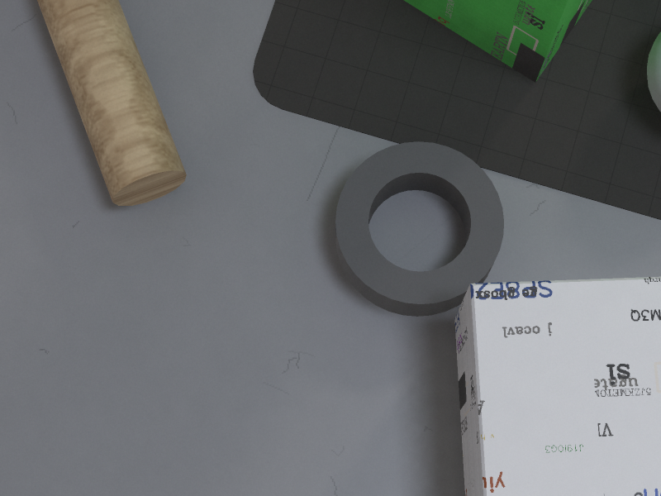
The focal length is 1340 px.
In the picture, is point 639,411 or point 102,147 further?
point 102,147

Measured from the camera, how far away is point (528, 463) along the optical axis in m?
0.36

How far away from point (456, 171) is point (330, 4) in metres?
0.08

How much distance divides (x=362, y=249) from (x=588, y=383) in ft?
0.28

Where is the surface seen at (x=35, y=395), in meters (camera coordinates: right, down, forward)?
(-0.093, 0.047, 0.423)

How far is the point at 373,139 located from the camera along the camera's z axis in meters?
0.44

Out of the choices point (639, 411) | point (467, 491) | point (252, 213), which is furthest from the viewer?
point (252, 213)

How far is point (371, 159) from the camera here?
1.383 ft

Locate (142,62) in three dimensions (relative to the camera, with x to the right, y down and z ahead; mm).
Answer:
(-61, -61, 436)

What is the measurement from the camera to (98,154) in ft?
1.39

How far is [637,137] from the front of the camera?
44.2 cm

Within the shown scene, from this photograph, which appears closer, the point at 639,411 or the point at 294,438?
the point at 639,411

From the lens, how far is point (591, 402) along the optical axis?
36.8cm

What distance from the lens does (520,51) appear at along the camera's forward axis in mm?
432

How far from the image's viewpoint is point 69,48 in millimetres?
427

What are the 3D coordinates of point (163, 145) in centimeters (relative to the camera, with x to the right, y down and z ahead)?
(-5.3, -3.2, 42.0)

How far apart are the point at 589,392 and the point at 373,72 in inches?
5.48

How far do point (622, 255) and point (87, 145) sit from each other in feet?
0.59

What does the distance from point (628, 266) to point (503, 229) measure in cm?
4.7

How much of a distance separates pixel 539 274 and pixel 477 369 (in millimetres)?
71

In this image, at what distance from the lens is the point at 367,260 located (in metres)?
0.41

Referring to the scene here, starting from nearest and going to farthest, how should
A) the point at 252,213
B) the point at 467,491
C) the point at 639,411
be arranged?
the point at 639,411
the point at 467,491
the point at 252,213
